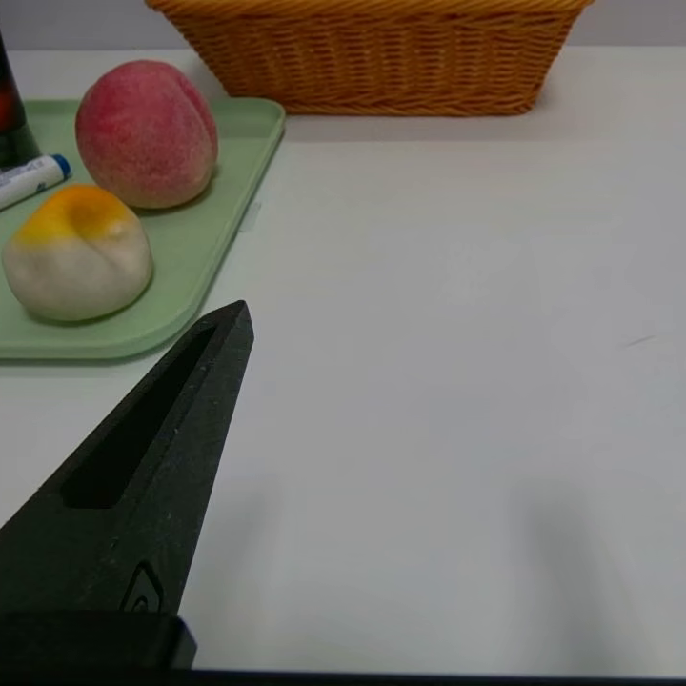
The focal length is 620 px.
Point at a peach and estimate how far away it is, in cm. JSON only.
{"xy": [147, 127], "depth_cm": 31.2}
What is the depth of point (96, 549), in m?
0.065
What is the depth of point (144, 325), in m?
0.279
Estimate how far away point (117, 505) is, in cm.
7.2
